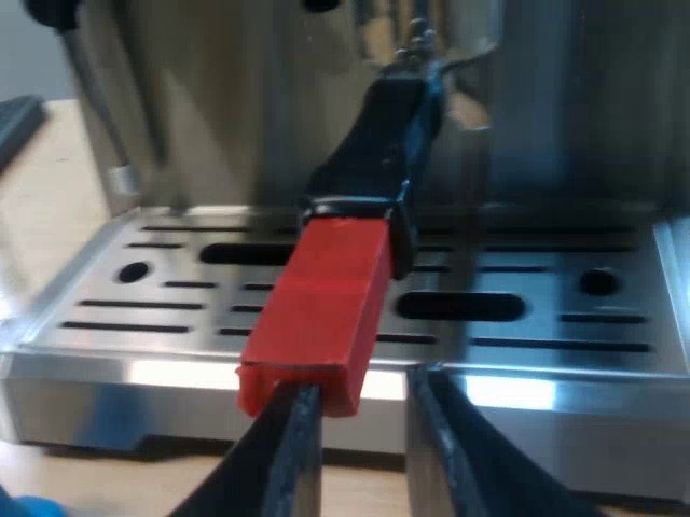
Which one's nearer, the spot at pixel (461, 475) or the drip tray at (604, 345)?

The spot at pixel (461, 475)

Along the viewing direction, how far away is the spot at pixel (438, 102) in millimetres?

223mm

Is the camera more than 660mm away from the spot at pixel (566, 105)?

No

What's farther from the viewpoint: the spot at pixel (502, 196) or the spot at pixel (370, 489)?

The spot at pixel (502, 196)

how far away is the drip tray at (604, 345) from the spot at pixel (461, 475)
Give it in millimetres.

177mm

